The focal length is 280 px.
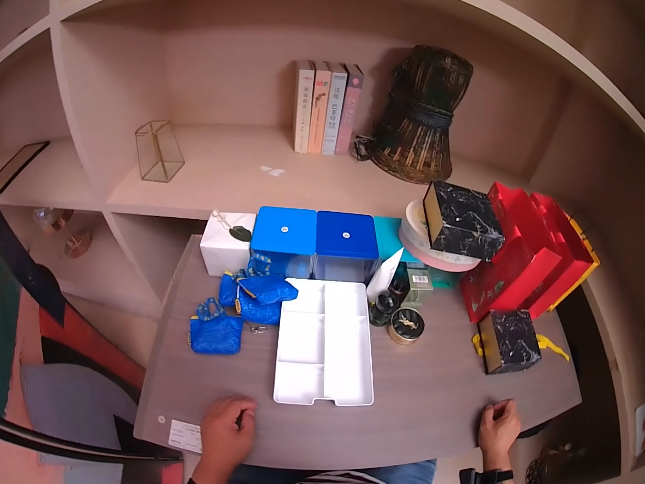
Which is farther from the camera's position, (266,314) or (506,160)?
(506,160)

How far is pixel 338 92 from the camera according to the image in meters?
0.686

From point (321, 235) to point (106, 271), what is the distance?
120.2 centimetres

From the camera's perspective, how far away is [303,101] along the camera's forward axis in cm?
70.6

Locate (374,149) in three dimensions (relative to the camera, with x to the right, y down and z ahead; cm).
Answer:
(16.3, -28.8, 83.5)

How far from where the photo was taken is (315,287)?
56.7 cm

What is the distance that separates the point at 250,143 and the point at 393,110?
456 millimetres

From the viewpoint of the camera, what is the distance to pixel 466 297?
0.612m

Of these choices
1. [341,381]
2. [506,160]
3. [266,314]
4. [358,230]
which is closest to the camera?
[341,381]

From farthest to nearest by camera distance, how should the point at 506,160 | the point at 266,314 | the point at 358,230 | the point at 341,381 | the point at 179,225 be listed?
the point at 506,160 → the point at 179,225 → the point at 358,230 → the point at 266,314 → the point at 341,381

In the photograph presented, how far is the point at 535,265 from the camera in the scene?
0.395 metres

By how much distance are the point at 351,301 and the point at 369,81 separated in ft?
2.270

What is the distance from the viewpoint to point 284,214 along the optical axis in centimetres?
56.6

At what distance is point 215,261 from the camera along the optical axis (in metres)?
0.533

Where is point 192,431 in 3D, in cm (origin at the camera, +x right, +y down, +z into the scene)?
(-21.6, 32.4, 35.5)

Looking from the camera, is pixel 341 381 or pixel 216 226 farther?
pixel 216 226

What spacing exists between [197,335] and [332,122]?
0.656m

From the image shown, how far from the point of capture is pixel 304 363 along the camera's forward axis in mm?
466

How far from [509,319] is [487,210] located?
26.0 cm

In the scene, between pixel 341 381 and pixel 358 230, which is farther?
pixel 358 230

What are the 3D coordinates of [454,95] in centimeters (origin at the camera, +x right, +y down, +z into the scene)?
(35.5, -38.8, 61.3)

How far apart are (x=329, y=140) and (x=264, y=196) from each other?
28.0 centimetres

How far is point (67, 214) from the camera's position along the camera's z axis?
36.05 inches
